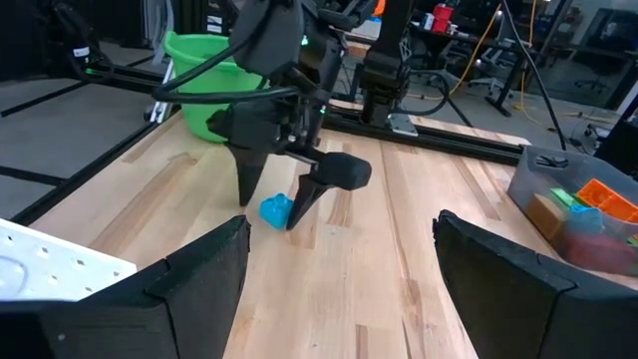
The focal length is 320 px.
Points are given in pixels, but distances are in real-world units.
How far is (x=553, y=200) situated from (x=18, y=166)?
6.931 ft

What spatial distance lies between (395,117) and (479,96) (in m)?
4.334

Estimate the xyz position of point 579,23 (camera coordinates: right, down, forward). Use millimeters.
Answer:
(3584, -2091, 4379)

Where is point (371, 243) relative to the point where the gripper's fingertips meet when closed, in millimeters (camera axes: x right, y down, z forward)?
(52, 58, 263)

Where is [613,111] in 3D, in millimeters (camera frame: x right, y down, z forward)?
(4278, -946, 4630)

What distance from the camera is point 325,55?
288 millimetres

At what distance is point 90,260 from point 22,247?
40mm

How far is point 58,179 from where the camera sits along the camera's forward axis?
1553 millimetres

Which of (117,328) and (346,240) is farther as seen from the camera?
(346,240)

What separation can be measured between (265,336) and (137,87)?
561 mm

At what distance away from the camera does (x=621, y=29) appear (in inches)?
168.06

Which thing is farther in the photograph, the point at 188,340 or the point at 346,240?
the point at 346,240

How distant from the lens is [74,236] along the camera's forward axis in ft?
1.001

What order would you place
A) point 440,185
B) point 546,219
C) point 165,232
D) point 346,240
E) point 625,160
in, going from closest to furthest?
point 165,232 → point 346,240 → point 546,219 → point 440,185 → point 625,160

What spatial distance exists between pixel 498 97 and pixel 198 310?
481.3cm

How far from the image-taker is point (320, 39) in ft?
0.916

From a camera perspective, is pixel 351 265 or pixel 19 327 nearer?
pixel 19 327

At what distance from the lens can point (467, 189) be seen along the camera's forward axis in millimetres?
521

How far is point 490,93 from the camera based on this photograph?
4.367m

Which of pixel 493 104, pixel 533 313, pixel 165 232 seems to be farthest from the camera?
pixel 493 104

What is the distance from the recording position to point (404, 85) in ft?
1.901

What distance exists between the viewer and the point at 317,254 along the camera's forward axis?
0.342 m

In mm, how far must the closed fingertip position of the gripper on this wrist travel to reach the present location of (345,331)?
198

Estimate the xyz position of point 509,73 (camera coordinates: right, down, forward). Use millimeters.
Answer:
(2526, -1356, 4212)

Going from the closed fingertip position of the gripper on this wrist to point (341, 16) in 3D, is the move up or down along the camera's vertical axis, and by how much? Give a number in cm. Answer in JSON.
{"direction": "up", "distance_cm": 15.8}

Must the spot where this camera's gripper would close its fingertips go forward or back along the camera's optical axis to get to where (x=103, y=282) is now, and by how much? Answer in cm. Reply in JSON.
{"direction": "forward", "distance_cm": 4.2}

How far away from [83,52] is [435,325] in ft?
2.460
